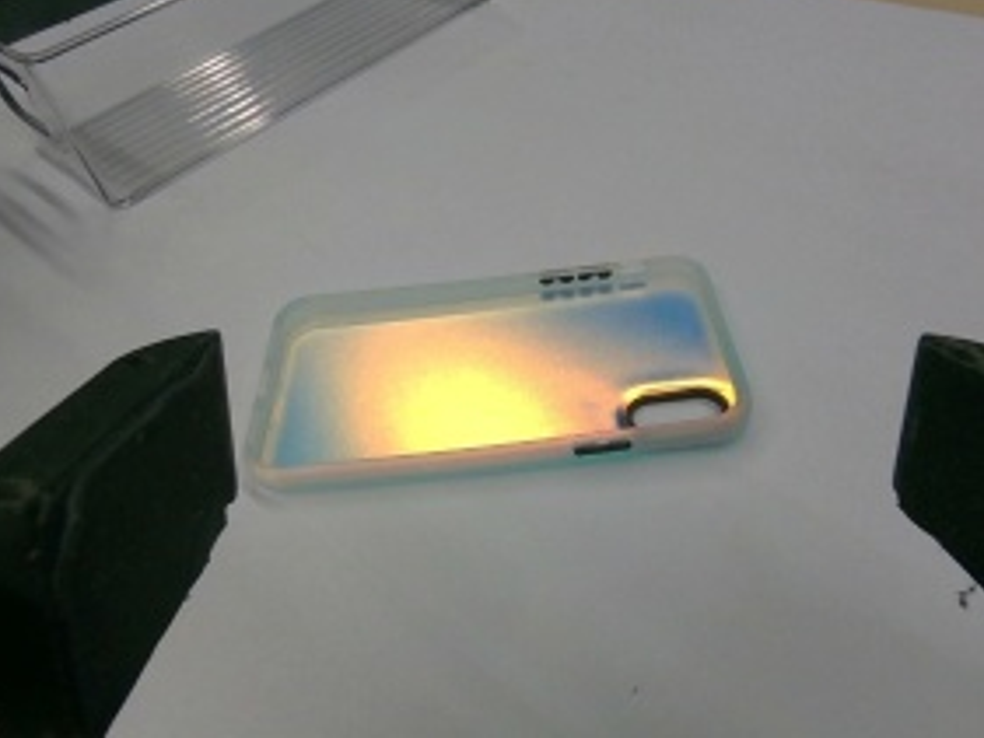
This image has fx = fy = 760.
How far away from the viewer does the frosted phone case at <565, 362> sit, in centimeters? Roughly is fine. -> about 24cm
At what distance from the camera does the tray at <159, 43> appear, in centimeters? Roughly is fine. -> about 33cm
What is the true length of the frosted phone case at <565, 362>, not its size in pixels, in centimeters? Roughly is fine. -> about 15cm
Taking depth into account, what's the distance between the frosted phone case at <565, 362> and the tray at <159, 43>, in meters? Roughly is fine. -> about 0.23m
